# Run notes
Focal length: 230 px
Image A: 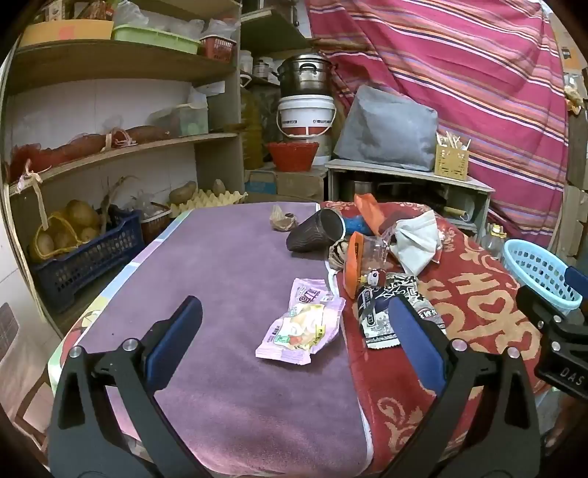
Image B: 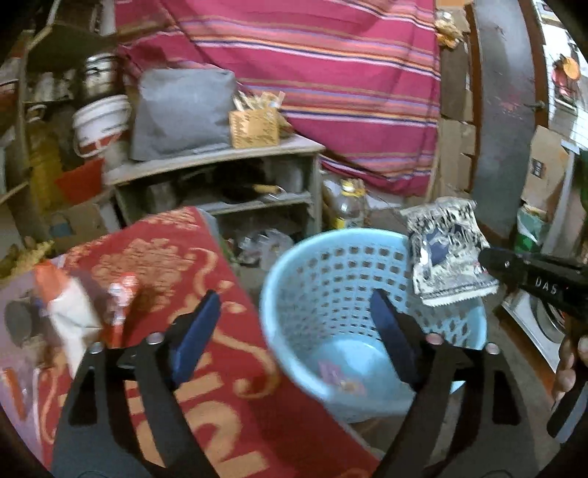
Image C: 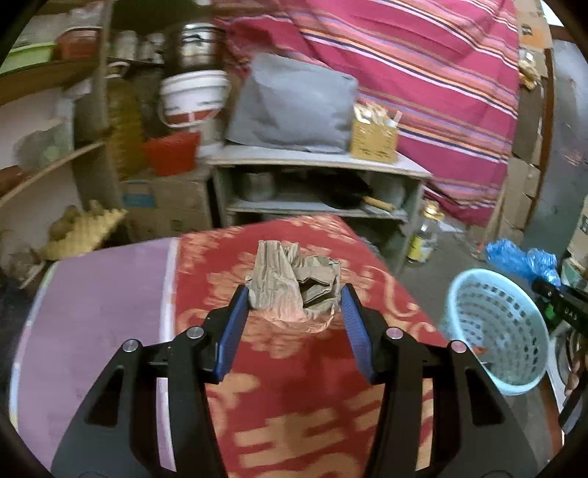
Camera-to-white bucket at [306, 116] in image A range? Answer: I'd say 1.014 meters.
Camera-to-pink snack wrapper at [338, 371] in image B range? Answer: Looks like 0.330 meters.
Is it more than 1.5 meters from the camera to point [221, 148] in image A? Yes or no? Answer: No
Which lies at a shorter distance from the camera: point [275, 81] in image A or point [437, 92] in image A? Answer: The closer one is point [437, 92] in image A.
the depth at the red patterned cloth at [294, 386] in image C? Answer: Maybe 0.198 meters.
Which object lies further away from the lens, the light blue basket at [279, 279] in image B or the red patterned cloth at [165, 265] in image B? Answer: Farther: the red patterned cloth
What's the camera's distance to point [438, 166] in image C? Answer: About 1.015 meters from the camera.
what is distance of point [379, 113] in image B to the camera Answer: 1.042 meters from the camera.
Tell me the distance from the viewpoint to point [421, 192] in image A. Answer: The depth is 1.020 meters.
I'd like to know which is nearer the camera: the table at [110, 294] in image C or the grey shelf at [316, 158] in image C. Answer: The table is in front.
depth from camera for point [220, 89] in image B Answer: Approximately 0.630 meters.
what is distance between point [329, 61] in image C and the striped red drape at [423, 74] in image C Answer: About 0.481 meters, straight-line.
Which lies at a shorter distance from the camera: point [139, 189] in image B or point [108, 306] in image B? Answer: Point [108, 306] in image B is in front.
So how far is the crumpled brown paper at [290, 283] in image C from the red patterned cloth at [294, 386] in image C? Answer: 0.162 meters or so.
